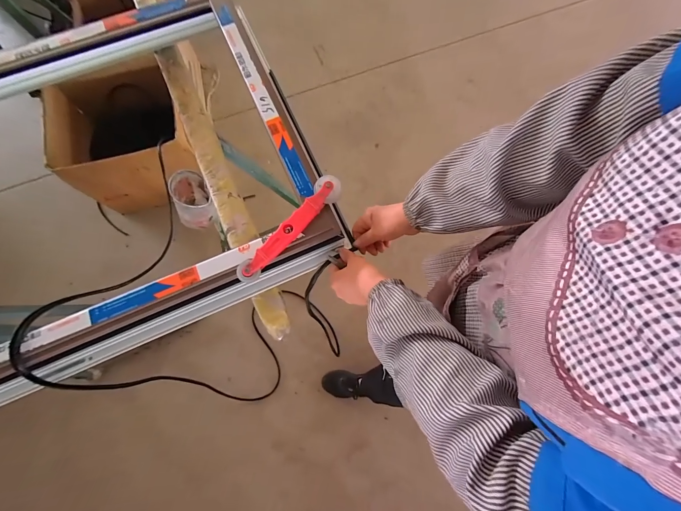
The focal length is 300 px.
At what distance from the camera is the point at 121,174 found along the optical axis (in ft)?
3.77

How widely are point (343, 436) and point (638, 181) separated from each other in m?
1.34

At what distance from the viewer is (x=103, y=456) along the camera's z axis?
1.08 m

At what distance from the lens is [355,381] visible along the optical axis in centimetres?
116.1

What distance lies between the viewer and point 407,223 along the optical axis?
0.43 metres

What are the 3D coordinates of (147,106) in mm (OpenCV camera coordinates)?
(-829, -639, 1279)

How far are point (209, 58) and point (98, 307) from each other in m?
1.72

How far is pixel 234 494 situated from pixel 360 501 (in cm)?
50.0

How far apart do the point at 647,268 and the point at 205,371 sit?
4.527 ft

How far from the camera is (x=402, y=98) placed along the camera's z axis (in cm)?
167.7

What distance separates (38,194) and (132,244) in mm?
397

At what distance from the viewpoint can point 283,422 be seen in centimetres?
124.0

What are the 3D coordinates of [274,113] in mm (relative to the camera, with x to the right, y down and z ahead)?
(-111, -239, 504)

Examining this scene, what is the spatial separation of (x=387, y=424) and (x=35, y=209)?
1749 mm

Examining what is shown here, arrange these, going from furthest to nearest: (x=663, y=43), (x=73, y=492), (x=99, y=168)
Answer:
(x=73, y=492)
(x=99, y=168)
(x=663, y=43)

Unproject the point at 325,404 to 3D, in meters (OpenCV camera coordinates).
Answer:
(-0.061, 0.624, 1.253)

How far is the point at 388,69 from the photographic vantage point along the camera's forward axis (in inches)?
68.44

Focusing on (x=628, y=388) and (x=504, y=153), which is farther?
(x=504, y=153)

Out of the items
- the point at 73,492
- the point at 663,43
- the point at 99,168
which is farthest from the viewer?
the point at 73,492

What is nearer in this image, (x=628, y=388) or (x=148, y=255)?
(x=628, y=388)

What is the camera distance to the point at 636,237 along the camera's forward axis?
175 millimetres

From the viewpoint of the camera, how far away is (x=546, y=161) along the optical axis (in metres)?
0.32
